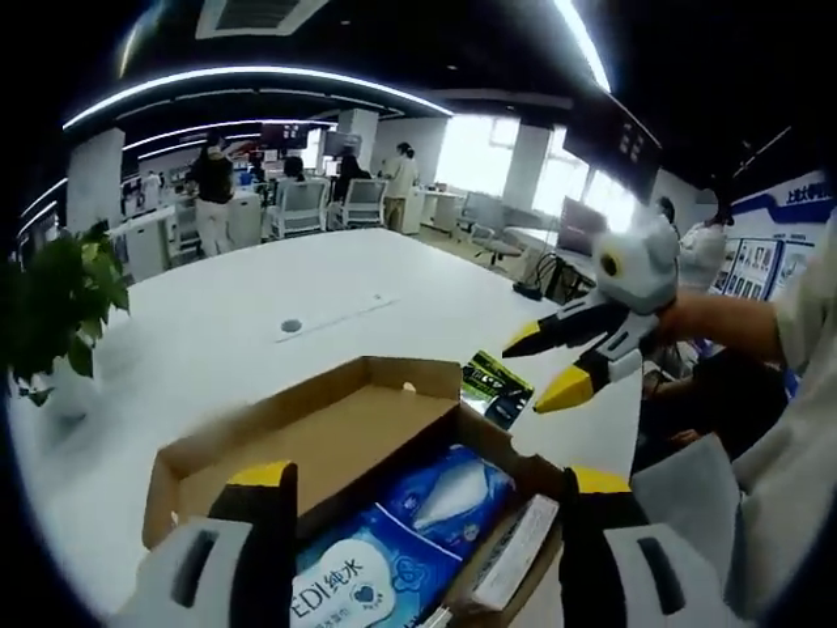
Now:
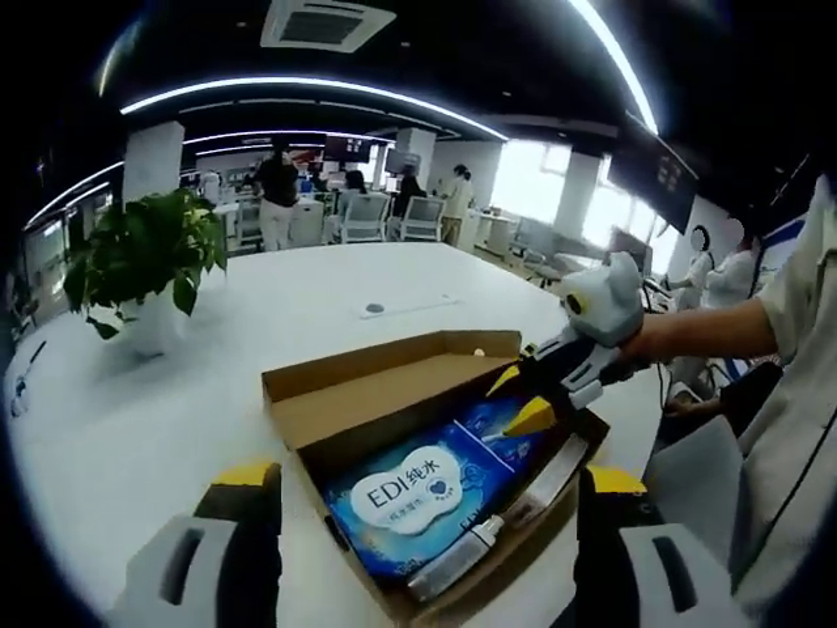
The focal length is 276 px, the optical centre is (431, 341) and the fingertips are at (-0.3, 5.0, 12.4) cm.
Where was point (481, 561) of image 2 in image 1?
out of view
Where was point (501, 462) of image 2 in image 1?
[442, 550]
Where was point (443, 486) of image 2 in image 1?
[371, 593]
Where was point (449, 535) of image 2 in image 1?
out of view
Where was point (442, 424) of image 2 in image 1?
[361, 511]
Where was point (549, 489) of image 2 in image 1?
[503, 591]
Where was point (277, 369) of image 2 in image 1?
[173, 441]
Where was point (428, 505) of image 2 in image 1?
[356, 616]
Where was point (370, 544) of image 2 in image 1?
out of view
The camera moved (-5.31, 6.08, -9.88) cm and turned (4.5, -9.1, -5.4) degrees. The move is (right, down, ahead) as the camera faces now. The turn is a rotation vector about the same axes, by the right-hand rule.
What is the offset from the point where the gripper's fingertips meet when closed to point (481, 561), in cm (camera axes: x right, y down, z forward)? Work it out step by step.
In image 1: out of view, so can't triangulate
Depth ≈ 17.8 cm
Right of the camera ≈ 4.3 cm
Down from the camera ≈ 18.9 cm
Offset = (right, down, depth) - fingertips = (4.3, 18.9, 17.8) - (-0.3, 5.0, 12.4) = (4.6, 13.9, 5.4) cm
Is that point where the fingertips would close? no
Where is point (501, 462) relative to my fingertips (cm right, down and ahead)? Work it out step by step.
In image 1: (442, 550)
Lens distortion: too large to triangulate
Depth ≈ 26.0 cm
Right of the camera ≈ 7.2 cm
Down from the camera ≈ 12.5 cm
Offset = (right, down, depth) - fingertips = (7.2, 12.5, 26.0) - (-0.3, 5.0, 12.4) = (7.5, 7.5, 13.6) cm
Is that point where the fingertips would close? no
